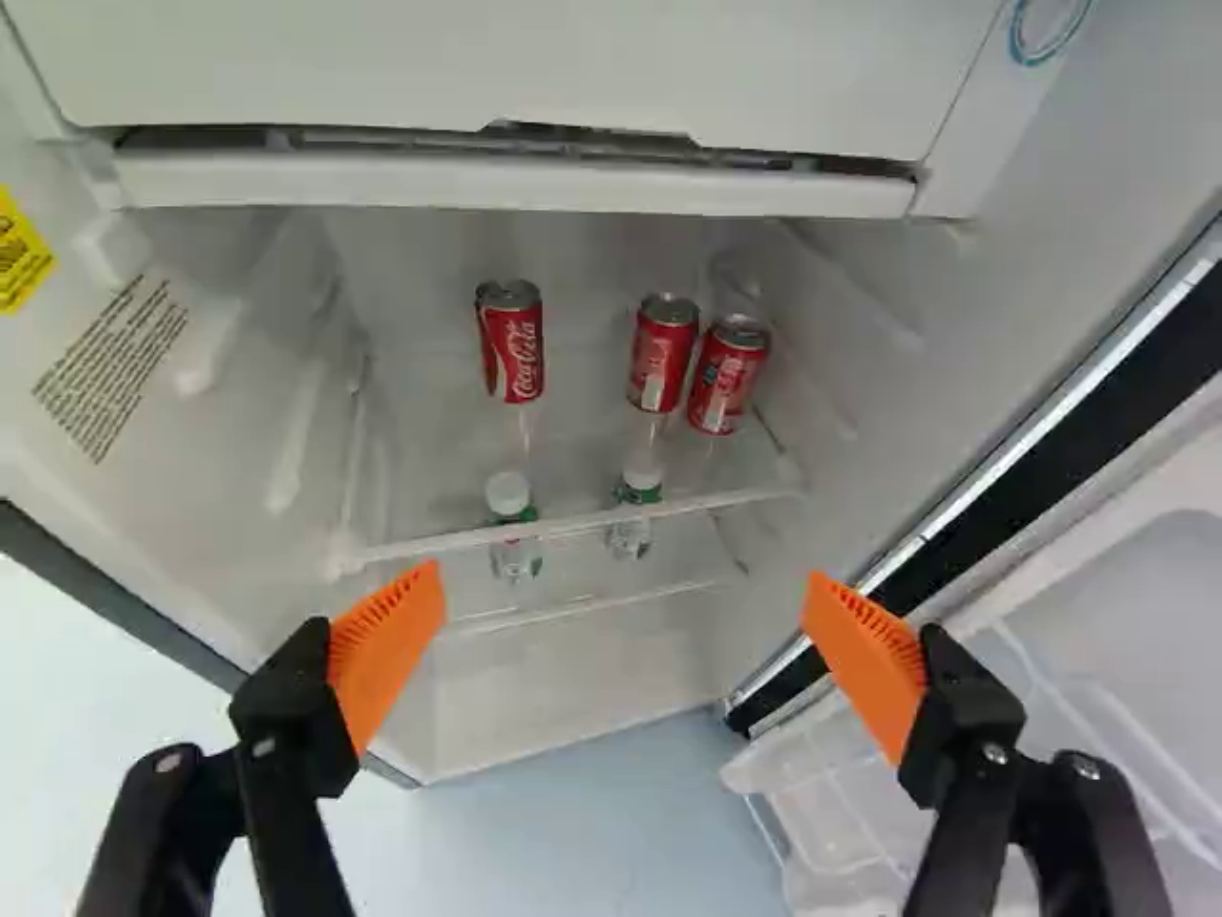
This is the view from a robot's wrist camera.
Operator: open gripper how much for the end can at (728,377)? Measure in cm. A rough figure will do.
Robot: Something like 5 cm.
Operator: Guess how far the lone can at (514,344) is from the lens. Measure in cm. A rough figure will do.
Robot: Depth: 40 cm.
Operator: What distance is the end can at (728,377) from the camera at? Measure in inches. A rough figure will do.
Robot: Around 16 in.
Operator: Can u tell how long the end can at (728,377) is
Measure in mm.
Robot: 112 mm end to end.
